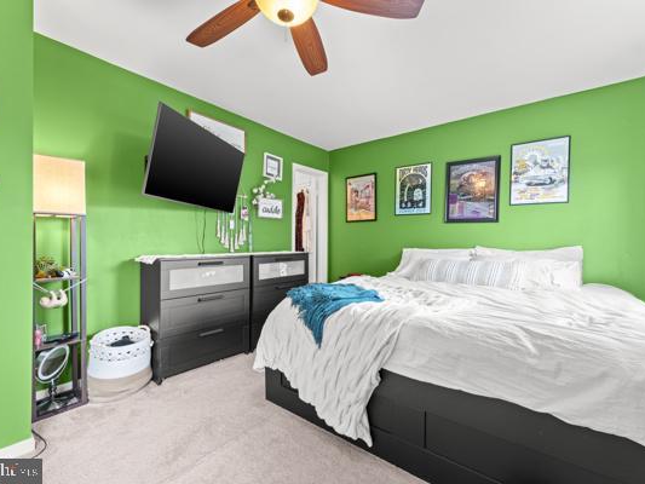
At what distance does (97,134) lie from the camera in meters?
2.31

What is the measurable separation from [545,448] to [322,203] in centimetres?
373

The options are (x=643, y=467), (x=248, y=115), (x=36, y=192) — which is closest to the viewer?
(x=643, y=467)

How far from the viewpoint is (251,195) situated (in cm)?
343

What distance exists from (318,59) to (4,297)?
206cm

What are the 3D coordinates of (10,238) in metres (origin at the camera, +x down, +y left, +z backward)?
(-0.01, 1.52, -1.48)

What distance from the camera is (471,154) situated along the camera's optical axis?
10.8 ft

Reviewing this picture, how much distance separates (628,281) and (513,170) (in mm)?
1357

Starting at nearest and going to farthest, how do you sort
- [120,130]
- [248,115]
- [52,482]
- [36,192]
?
[52,482], [36,192], [120,130], [248,115]

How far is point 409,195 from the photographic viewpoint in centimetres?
373

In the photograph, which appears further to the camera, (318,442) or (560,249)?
(560,249)

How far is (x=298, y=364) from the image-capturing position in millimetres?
1722

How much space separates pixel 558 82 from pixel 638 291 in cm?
189

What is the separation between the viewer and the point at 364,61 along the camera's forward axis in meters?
2.29

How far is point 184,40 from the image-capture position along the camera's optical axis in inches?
83.0

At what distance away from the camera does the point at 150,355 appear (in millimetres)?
2300

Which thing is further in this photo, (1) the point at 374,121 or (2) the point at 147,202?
(1) the point at 374,121

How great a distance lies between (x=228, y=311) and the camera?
8.93 ft

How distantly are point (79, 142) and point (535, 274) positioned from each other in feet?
12.0

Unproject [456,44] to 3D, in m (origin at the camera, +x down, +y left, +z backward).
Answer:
(-1.36, -0.93, -2.06)

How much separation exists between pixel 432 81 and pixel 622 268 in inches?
90.3

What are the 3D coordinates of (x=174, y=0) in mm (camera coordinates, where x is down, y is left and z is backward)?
(-1389, 849, -1739)
